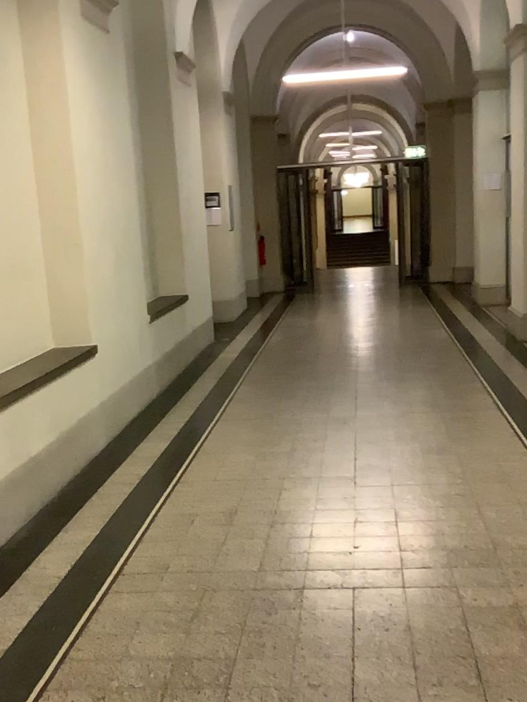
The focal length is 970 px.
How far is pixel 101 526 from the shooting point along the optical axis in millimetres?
4746

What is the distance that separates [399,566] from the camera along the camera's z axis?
13.1 feet

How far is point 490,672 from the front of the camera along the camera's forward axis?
3064 millimetres

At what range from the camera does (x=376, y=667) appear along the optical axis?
124 inches

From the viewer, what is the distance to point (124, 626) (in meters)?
3.57

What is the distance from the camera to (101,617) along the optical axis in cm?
366
